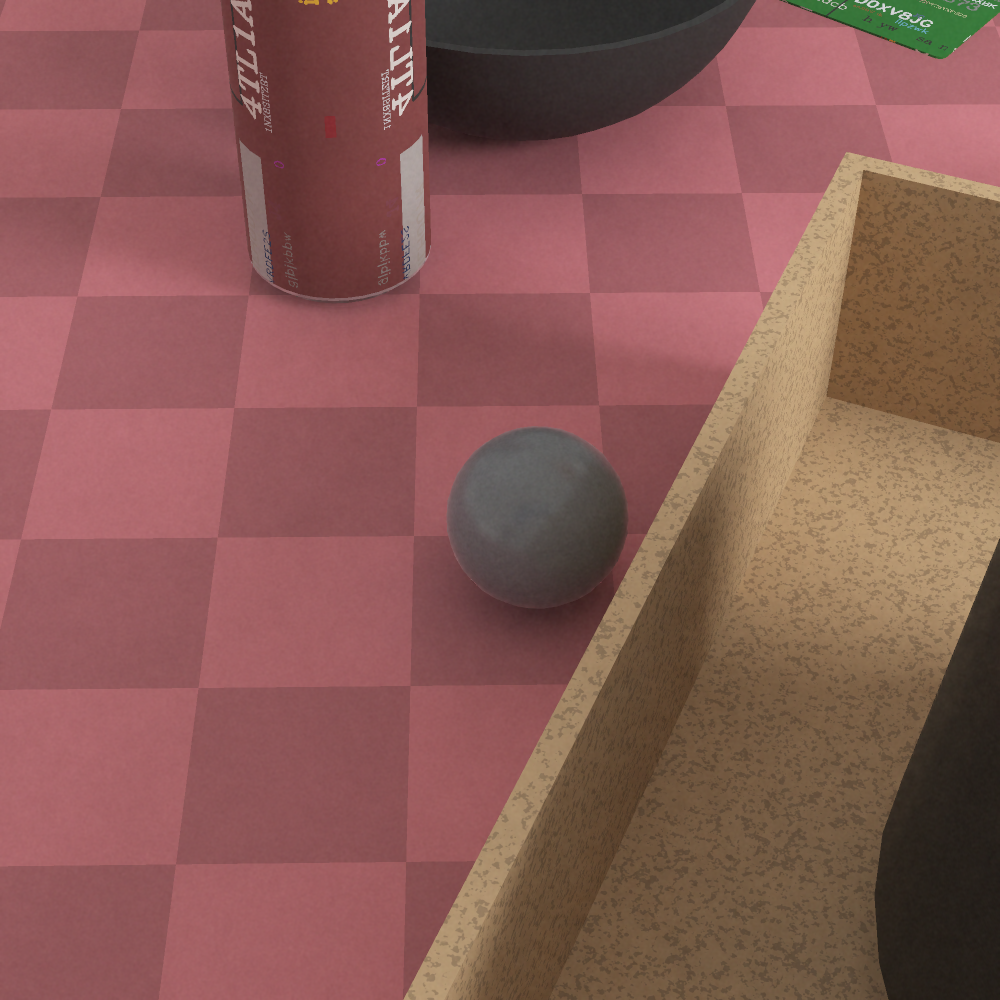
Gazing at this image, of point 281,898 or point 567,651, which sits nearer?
point 281,898

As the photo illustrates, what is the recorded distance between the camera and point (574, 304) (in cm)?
54.0

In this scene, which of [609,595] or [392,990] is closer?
[392,990]

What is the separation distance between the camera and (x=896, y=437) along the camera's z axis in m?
0.495

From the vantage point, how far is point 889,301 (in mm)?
479

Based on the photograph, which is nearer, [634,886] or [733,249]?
[634,886]

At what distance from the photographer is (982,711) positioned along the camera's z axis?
0.301 metres

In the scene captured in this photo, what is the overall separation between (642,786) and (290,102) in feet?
0.662

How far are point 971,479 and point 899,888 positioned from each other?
164 millimetres

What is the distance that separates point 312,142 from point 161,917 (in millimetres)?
209

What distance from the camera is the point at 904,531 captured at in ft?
1.543

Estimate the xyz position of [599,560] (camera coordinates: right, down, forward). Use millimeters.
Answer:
(23, 14, 434)

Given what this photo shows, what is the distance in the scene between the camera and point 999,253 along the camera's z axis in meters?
0.457

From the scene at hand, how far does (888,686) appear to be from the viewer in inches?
17.10

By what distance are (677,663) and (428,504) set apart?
99 mm

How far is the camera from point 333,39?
47.7 centimetres

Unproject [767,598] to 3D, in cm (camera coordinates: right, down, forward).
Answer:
(6.4, 2.4, 45.4)
